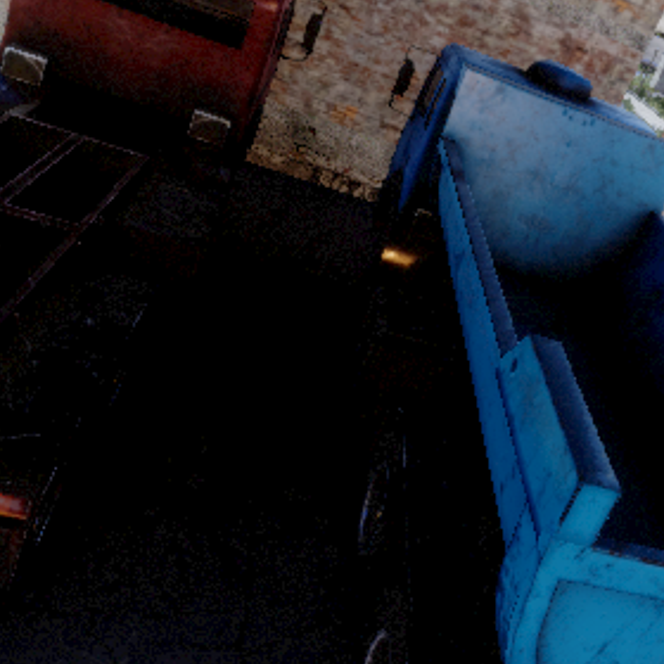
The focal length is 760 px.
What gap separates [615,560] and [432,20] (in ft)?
36.3

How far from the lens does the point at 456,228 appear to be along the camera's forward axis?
668 cm

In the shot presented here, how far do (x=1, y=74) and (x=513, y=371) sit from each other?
790 cm

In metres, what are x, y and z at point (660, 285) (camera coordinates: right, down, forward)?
(3.48, -0.46, 7.63)

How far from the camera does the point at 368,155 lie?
13.6m

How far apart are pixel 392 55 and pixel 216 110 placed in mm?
4455

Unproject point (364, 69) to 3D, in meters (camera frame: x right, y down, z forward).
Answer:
(0.54, -4.58, 12.81)

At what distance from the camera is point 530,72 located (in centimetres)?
883

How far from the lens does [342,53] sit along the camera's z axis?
41.6 feet

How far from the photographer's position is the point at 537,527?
3.30 meters

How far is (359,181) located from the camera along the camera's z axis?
1390 cm

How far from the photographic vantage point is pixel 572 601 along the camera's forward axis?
3367 mm

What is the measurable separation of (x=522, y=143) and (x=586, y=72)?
225 inches

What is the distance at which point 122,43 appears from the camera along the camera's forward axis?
912 centimetres

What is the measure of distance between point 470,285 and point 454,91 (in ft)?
11.7

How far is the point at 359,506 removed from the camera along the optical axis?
279 inches

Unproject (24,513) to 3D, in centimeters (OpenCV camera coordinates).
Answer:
(-158, 90, 482)
